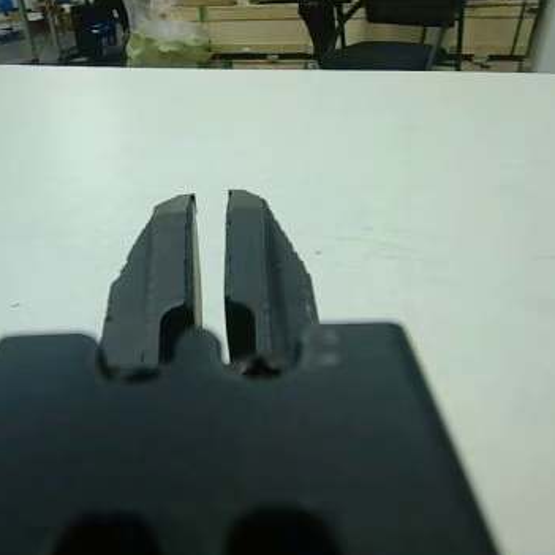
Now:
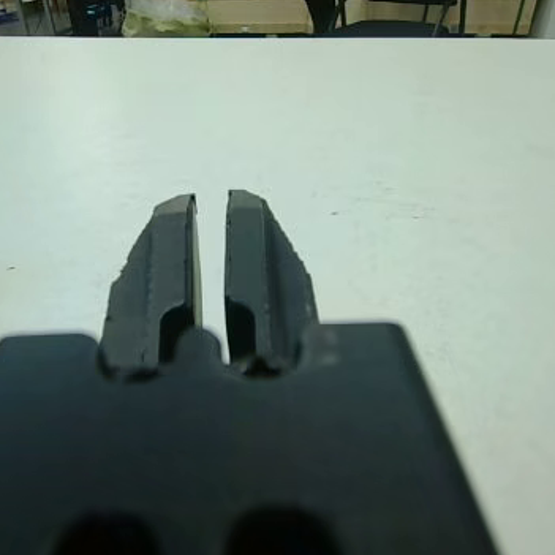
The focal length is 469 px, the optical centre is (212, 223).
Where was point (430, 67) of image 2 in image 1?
[420, 101]
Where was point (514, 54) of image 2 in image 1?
[505, 89]
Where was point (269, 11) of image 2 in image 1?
[270, 33]
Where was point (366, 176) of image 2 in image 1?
[352, 214]
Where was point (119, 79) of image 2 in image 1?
[121, 111]
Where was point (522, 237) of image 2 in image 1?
[496, 279]
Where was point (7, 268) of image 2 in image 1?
[11, 304]
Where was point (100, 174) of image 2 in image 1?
[101, 210]
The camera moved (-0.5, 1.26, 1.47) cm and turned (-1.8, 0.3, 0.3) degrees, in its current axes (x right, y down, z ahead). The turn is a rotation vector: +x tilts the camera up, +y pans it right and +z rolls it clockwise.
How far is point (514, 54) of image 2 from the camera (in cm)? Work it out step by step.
In image 1: (505, 89)
Lens distortion: small
Corrected for the turn = (505, 89) rotated by (1.8, -0.3, -0.3) degrees = (504, 72)
Shift in y = 72 − 54 = 18 px
Pixels from centre = 72 − 223 = -151 px
Depth = (focal length × move down − pixels from centre × move ahead) ÷ shift = (469 × 1.26 − (-151) × 1.47) ÷ 18 = (590.94 − (-221.97)) ÷ 18 = 812.91 ÷ 18 = 45.2 cm
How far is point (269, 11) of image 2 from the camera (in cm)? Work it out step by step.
In image 1: (270, 33)
Lens distortion: small
Corrected for the turn = (270, 33) rotated by (1.8, -0.3, -0.3) degrees = (267, 15)
Shift in y = 15 − 11 = 4 px, too small to triangulate
Estimated depth ≈ 236.4 cm
